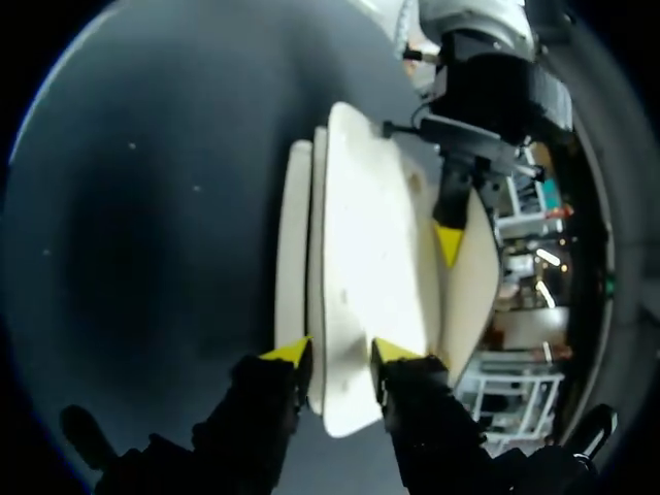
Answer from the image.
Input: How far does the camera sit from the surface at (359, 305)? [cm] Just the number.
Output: 12.3
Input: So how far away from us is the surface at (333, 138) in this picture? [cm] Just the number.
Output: 12.2
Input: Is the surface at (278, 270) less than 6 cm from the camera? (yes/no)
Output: No.
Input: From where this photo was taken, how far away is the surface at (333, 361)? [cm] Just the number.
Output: 10.5
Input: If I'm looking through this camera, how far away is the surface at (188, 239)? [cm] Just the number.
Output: 10.1
